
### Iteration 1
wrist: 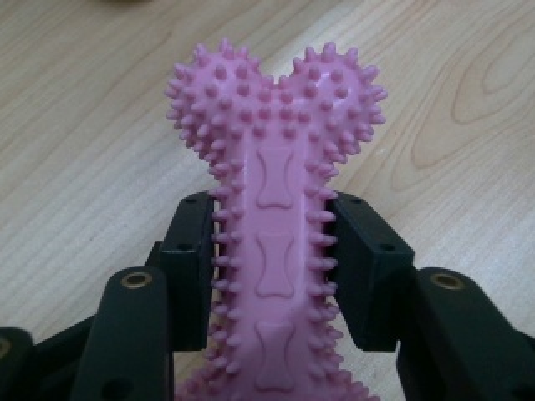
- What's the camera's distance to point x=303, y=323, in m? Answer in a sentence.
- It's 0.076 meters away.

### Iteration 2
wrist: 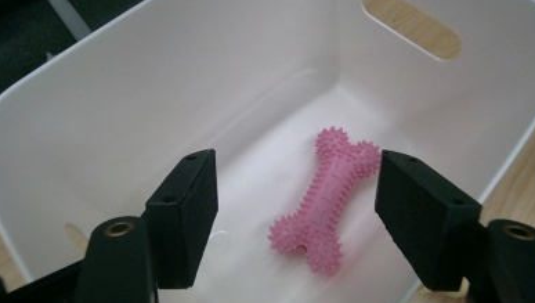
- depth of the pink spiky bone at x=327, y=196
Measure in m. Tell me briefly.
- Around 0.232 meters.

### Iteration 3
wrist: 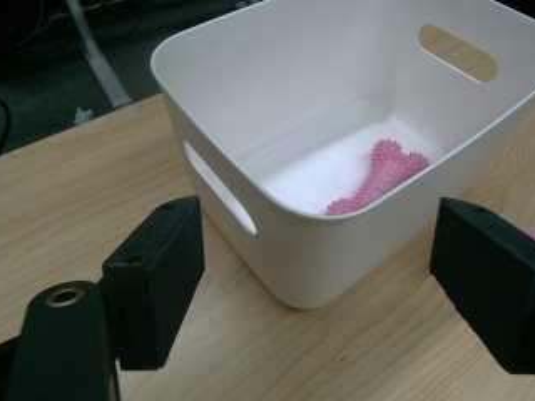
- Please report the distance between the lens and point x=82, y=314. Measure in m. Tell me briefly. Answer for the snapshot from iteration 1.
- Around 0.141 meters.
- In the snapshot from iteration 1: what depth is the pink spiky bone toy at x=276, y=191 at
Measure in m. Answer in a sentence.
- It's 0.082 meters away.
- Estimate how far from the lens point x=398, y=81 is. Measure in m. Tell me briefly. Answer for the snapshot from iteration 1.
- About 0.176 meters.
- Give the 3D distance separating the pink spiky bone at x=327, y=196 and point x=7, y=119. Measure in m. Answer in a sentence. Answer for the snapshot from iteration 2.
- That's roughly 0.198 meters.
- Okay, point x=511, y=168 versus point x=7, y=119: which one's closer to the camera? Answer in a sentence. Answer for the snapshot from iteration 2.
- It's point x=7, y=119.
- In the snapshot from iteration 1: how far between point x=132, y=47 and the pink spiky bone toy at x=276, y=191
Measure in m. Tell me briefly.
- Straight line: 0.137 meters.
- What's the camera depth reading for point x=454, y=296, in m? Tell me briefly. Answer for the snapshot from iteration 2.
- 0.234 meters or so.
